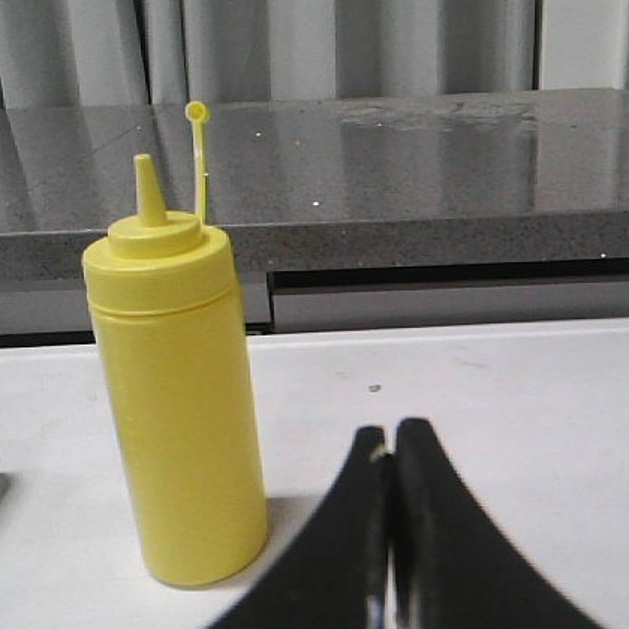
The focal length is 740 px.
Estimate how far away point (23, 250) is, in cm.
56.5
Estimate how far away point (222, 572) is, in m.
0.35
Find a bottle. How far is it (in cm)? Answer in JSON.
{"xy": [165, 304], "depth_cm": 30.2}
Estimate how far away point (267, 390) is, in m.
0.53
